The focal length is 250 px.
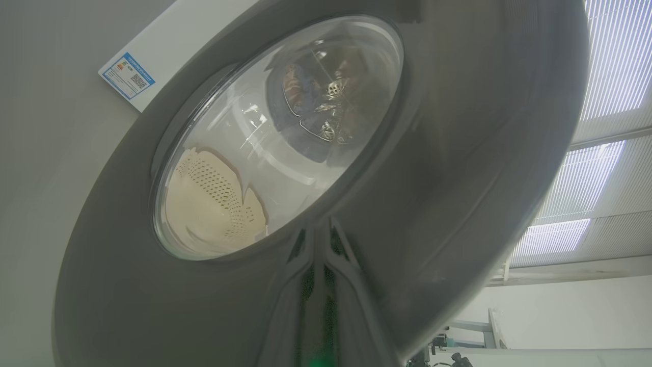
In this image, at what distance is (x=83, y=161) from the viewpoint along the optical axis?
0.49 m

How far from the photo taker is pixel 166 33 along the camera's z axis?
15.26 inches

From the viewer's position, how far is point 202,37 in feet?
1.31

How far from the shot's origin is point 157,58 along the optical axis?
0.42m

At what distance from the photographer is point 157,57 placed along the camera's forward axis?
41.9cm

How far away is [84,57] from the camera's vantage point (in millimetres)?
436

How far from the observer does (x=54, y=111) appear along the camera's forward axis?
0.46 metres

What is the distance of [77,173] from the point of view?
18.87 inches
